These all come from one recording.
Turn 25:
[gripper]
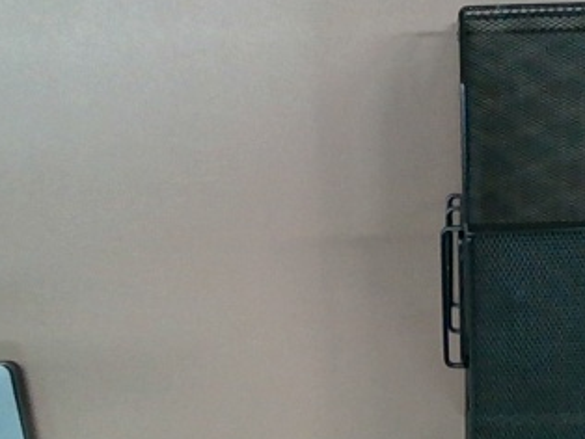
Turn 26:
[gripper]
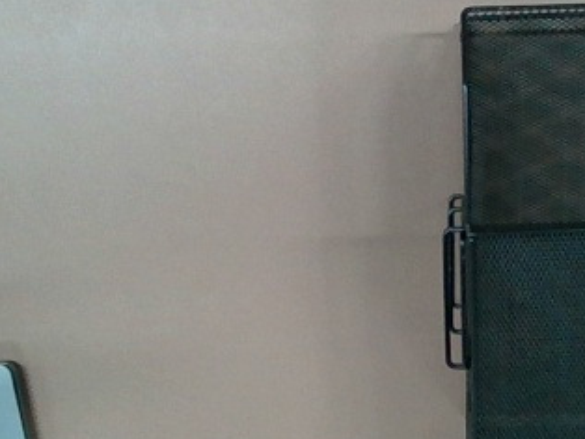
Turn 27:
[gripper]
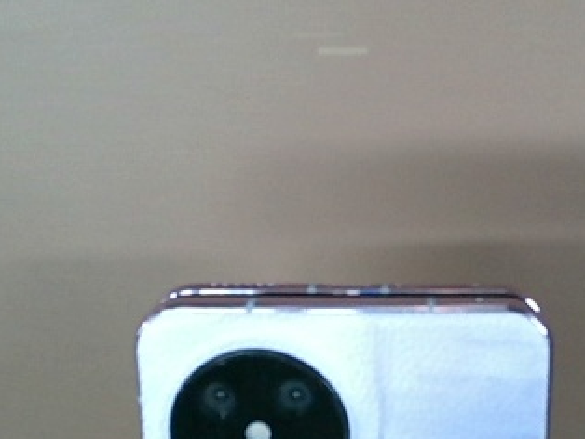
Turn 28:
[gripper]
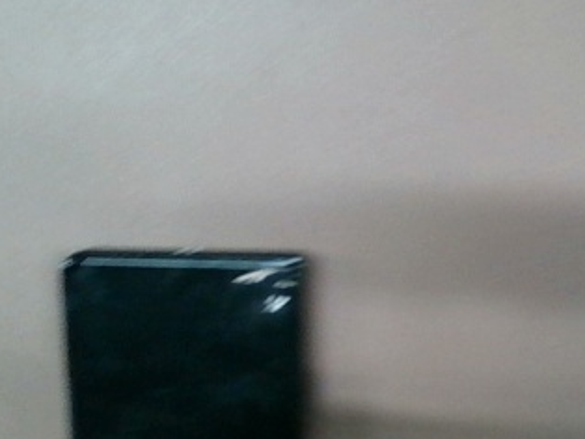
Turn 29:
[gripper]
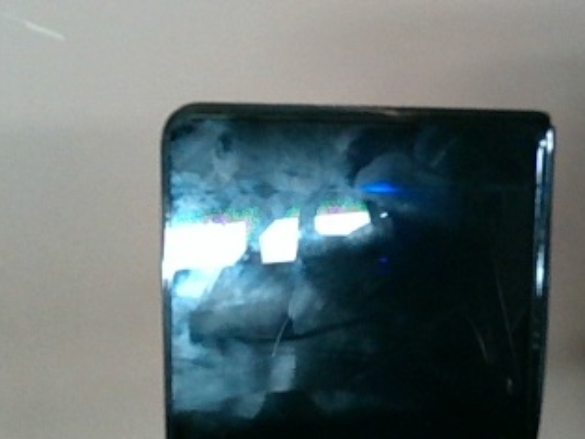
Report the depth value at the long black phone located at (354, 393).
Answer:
14.7 cm
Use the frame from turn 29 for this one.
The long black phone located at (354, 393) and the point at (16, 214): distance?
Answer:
25.3 cm
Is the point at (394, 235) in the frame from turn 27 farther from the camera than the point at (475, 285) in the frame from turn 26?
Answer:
No
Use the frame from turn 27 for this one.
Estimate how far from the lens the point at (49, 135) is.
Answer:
26.5 cm
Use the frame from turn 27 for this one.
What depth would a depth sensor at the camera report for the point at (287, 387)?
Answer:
12.8 cm
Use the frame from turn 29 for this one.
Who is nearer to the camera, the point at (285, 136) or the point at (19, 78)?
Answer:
The point at (285, 136)
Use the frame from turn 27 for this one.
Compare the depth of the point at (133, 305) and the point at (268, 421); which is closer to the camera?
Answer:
The point at (268, 421)
